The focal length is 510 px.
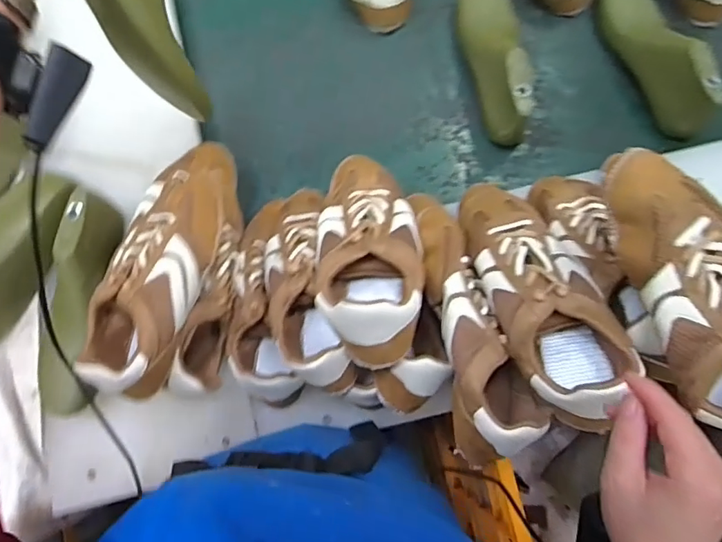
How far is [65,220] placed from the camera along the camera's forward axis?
536 mm

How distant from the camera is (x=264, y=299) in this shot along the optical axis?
54.6 cm

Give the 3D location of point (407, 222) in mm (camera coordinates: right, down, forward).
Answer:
(44, -48, 508)

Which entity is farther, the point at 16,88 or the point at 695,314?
the point at 695,314

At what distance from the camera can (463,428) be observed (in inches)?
18.53

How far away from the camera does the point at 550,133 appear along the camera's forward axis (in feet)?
2.465

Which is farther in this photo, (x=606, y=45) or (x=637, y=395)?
(x=606, y=45)

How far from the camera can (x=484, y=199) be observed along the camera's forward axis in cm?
55.2

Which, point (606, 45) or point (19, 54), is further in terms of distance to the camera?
point (606, 45)

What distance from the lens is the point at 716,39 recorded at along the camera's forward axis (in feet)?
3.001

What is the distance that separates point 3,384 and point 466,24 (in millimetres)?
747

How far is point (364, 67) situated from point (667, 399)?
0.577 m

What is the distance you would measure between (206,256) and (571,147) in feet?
1.702

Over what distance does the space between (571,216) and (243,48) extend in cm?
50.0

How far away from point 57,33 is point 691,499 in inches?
27.70

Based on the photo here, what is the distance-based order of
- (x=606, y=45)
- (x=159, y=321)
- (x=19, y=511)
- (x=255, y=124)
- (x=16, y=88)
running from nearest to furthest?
(x=16, y=88)
(x=159, y=321)
(x=19, y=511)
(x=255, y=124)
(x=606, y=45)

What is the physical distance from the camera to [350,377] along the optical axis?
51.2 cm

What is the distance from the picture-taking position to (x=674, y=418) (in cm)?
31.4

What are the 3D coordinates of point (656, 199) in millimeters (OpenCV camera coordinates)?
(221, -54, 406)

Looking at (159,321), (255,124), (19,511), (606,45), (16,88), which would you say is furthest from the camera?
(606,45)

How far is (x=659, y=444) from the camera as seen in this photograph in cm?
32.0

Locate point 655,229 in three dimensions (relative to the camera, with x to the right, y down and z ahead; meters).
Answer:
(0.220, -0.031, 0.408)

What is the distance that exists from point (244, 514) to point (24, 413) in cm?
45.7
